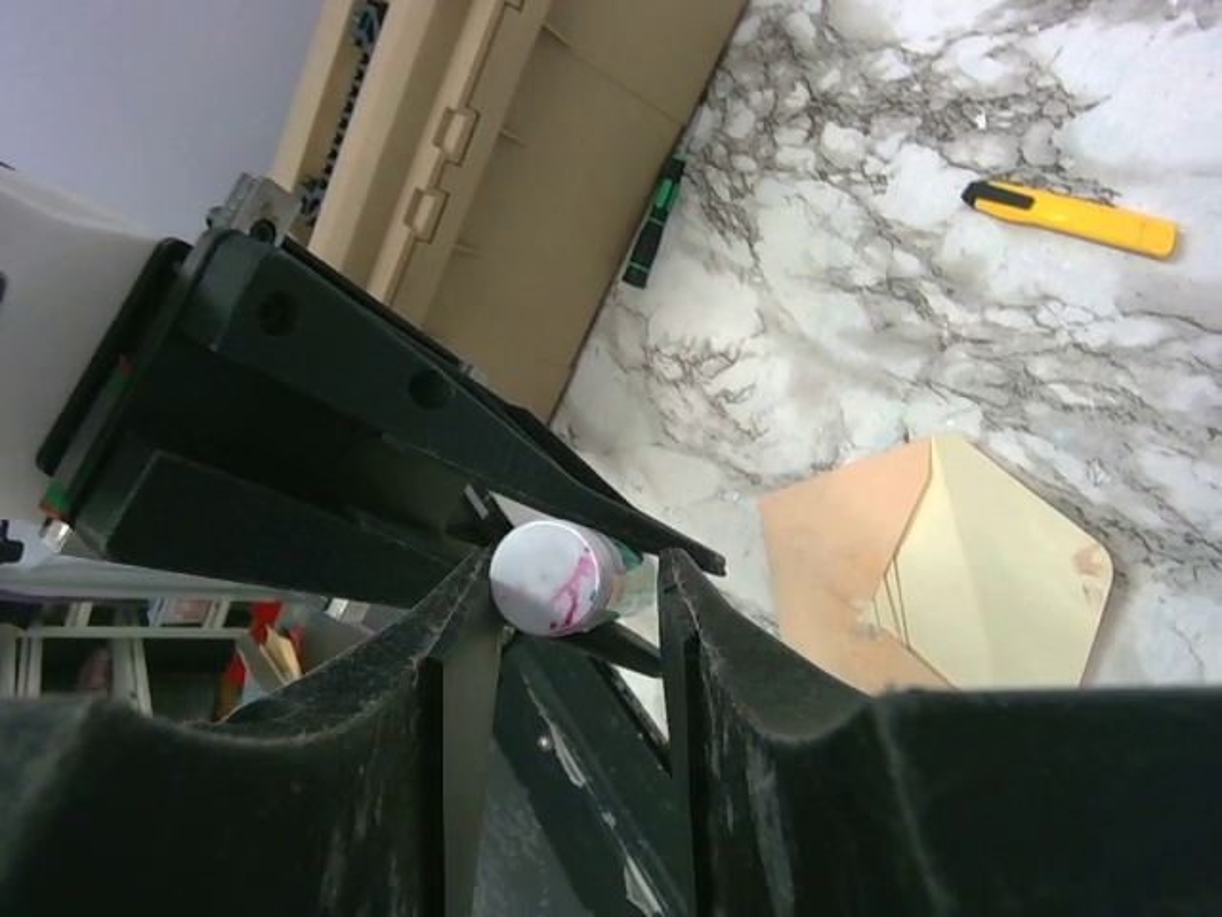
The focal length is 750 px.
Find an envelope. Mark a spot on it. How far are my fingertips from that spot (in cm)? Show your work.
Where the fingertips would meet: at (587, 562), depth: about 14.9 cm
Envelope: at (927, 574), depth: about 37.2 cm
Forward = object depth - fingertip depth = 37.2 - 14.9 = 22.3 cm
Right of the fingertips: about 16.1 cm
Down from the fingertips: about 3.5 cm
Total distance = sqrt(forward^2 + right^2 + down^2) = sqrt(22.3^2 + 16.1^2 + 3.5^2) = 27.7 cm
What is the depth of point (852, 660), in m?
0.394
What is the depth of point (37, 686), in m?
2.266
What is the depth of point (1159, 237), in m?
0.312
